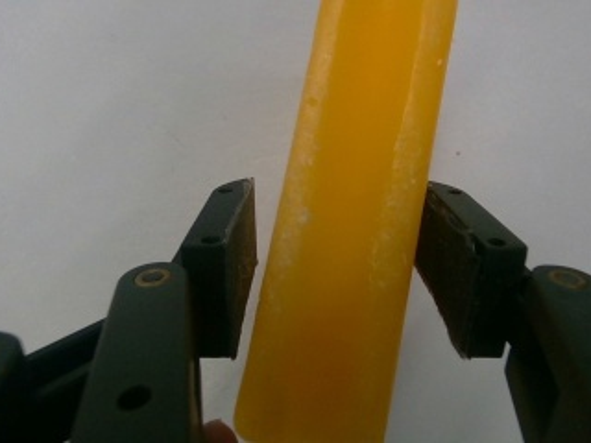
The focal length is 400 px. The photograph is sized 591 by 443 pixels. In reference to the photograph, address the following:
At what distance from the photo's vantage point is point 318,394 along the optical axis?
2.96 inches

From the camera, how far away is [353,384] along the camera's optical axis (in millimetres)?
75

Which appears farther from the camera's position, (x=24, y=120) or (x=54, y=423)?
(x=24, y=120)

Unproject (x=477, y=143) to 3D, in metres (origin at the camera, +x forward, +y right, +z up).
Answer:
(0.150, 0.069, 0.030)

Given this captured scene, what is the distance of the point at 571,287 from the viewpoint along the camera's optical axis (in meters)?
0.069

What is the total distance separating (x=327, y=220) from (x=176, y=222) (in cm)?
9.0

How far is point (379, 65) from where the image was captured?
77 mm

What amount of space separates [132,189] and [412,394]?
0.419 feet

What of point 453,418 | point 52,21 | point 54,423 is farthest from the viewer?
point 52,21

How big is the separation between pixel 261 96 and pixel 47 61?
8.6 cm

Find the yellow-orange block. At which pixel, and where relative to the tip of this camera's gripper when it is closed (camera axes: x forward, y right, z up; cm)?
[353,222], offset (-3.1, 0.2, -0.5)

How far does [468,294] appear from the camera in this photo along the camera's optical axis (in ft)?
0.255

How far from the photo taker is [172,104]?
0.512 ft

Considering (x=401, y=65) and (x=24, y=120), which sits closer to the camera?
(x=401, y=65)

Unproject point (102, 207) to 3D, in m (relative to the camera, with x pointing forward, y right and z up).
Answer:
(0.154, -0.073, 0.005)

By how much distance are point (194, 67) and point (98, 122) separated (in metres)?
0.043

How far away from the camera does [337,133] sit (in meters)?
0.078

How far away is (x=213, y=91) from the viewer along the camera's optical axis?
156 mm
